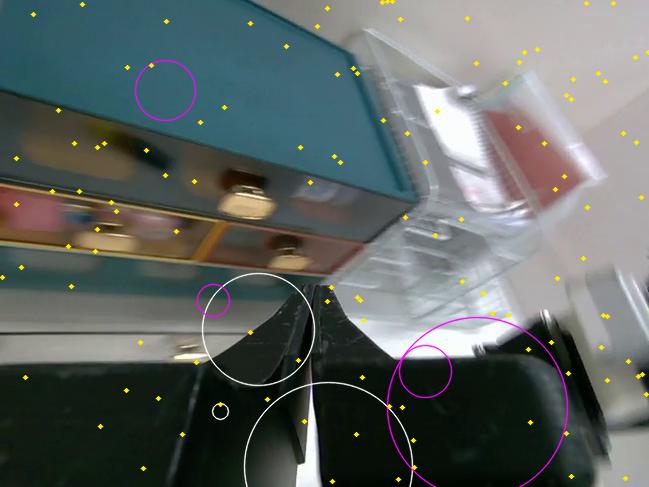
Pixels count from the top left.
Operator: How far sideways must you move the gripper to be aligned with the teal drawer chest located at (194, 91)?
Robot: Around 9.0cm left.
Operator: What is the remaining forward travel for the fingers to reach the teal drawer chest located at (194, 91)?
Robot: Something like 18.8cm.
